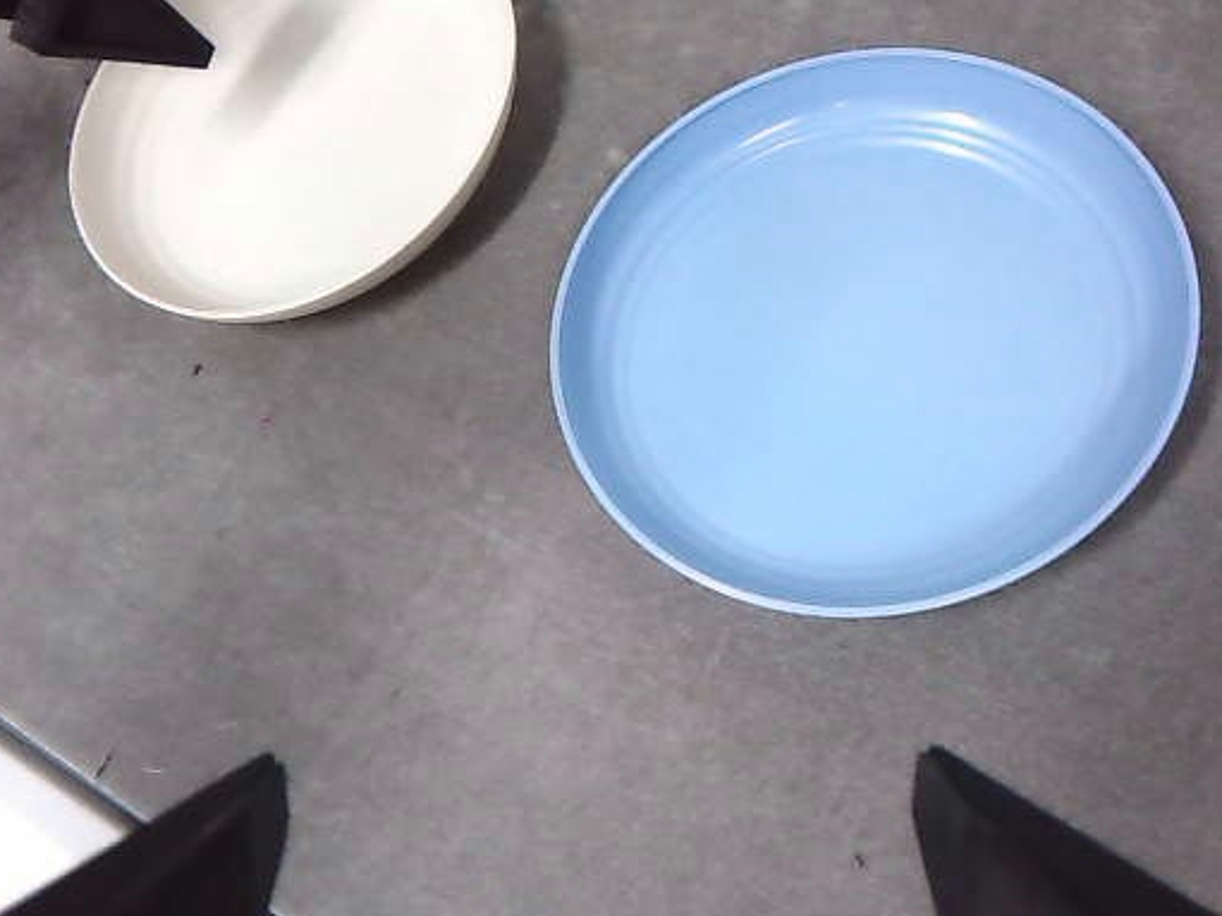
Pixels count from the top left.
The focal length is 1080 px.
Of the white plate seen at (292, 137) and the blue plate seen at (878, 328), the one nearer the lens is the blue plate.
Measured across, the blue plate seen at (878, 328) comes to 20.0 cm.
